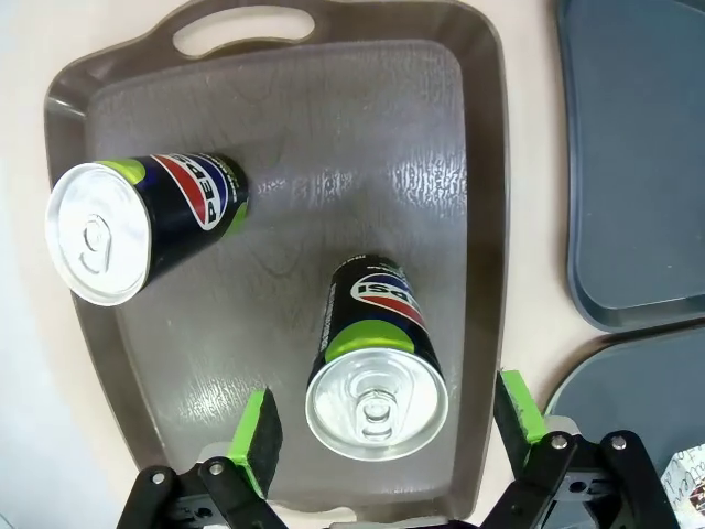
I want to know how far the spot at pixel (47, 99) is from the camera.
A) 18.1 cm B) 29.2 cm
A
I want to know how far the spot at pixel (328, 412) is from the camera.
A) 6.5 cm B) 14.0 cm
B
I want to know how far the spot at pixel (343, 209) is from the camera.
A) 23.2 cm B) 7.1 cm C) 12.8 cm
A
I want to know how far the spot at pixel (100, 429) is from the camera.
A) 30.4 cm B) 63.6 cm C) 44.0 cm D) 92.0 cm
A
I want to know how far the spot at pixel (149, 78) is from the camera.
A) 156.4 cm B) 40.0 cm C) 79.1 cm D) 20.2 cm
D
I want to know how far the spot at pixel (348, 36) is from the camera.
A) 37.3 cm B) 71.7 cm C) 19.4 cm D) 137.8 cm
C
